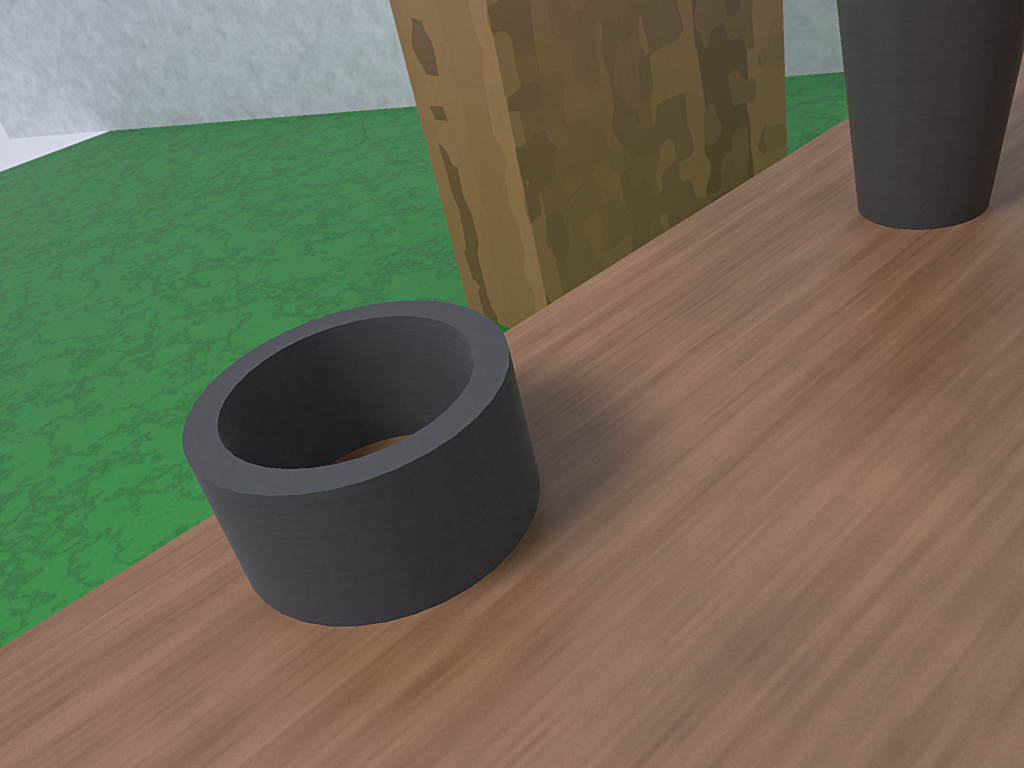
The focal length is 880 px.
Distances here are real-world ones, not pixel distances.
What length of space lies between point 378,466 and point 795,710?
111mm

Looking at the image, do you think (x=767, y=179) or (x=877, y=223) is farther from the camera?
(x=767, y=179)

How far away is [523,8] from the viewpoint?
1.435 metres

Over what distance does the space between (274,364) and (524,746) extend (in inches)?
5.61

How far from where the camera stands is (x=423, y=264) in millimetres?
2187

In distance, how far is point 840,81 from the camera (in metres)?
2.690

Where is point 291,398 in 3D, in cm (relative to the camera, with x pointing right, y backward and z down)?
(-7.2, -28.8, 0.5)

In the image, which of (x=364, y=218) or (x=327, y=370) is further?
(x=364, y=218)

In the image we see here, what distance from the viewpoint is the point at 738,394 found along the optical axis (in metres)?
0.293

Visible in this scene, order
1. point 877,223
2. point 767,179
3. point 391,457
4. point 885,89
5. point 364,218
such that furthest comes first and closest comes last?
1. point 364,218
2. point 767,179
3. point 877,223
4. point 885,89
5. point 391,457

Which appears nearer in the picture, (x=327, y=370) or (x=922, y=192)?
(x=327, y=370)

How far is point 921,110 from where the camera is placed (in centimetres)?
33.0

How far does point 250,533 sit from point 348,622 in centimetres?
3.7

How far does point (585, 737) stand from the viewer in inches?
7.84

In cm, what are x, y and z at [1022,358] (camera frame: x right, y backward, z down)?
(16.2, -27.9, -0.8)

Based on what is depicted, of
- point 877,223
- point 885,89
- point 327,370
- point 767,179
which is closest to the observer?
point 327,370

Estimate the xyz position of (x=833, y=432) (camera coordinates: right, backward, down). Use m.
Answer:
(0.098, -0.268, 0.015)

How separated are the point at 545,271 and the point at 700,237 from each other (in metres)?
1.264

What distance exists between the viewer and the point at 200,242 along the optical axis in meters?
2.640

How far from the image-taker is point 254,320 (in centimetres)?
211.4

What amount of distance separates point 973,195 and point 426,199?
2297mm

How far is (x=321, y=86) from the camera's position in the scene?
11.649ft

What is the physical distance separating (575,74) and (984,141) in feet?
4.253
